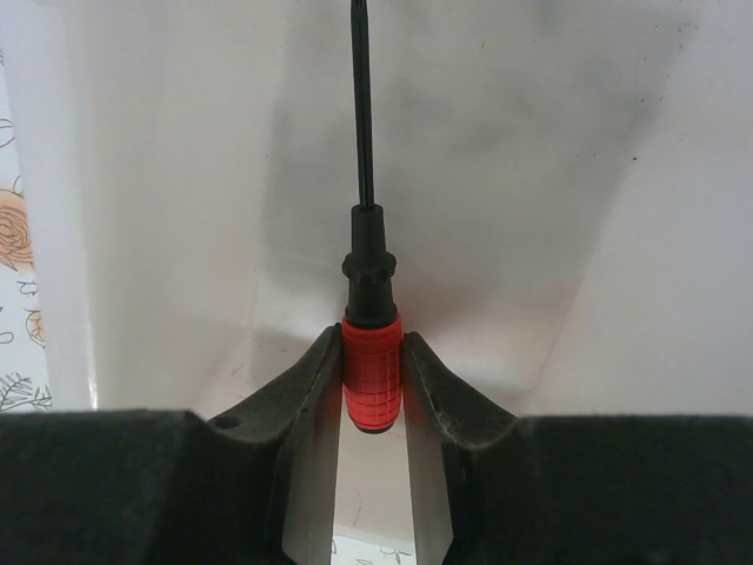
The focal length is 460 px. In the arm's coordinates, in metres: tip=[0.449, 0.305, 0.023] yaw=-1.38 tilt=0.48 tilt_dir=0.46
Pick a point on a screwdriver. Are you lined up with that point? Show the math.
Screwdriver: at (371, 377)
Where the gripper would land: (373, 340)
Gap right in the image ≈ 0.001 m
Gap up in the image ≈ -0.005 m
Image right, in the arm's axes = (cos(yaw), sin(yaw)) = (cos(-1.38), sin(-1.38)) = (0.190, -0.982)
Image up, in the arm's axes = (-sin(yaw), cos(yaw)) = (0.982, 0.190)
Move = gap right × image right + gap up × image up = 0.001 × (0.190, -0.982) + (-0.005) × (0.982, 0.190) = (-0.005, -0.002) m
Goal = tip + move = (0.449, 0.305) + (-0.005, -0.002) = (0.444, 0.303) m
Length of the move = √((-0.005)² + (-0.002)²) = 0.005 m
Lined up (within 0.02 m)? 0.005 < 0.02, so yes
